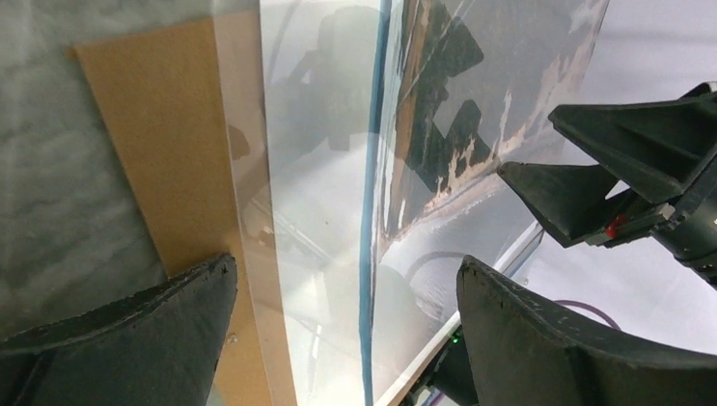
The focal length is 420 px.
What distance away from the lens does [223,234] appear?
143 mm

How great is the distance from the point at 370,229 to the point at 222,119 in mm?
109

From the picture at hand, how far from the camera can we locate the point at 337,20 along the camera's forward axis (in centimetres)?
14.6

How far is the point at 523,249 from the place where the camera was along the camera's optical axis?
0.525 metres

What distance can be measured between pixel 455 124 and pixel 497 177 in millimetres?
113

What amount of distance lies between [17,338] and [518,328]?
0.094 m

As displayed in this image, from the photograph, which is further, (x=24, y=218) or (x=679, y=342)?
(x=679, y=342)

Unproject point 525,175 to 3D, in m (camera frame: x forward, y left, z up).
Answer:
(0.335, -0.135, 0.022)

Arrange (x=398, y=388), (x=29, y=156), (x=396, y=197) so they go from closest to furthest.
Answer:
(x=29, y=156), (x=396, y=197), (x=398, y=388)

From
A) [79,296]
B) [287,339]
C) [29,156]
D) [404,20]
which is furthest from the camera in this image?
[287,339]

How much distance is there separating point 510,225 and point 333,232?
292 millimetres

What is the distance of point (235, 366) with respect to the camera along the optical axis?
0.172 meters

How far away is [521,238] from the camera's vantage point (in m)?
0.490

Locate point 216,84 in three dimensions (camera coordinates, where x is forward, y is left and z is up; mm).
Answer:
(121, 41, 34)

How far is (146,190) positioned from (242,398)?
0.113 m

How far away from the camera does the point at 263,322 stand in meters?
0.176

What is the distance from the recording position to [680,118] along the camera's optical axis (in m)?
0.240

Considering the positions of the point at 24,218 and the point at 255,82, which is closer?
the point at 24,218

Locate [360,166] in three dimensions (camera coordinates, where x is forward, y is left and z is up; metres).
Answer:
(0.191, -0.001, 0.017)

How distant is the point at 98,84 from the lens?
99 millimetres

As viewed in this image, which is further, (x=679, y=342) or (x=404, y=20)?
(x=679, y=342)

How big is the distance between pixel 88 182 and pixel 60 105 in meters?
0.021

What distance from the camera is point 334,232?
0.639ft
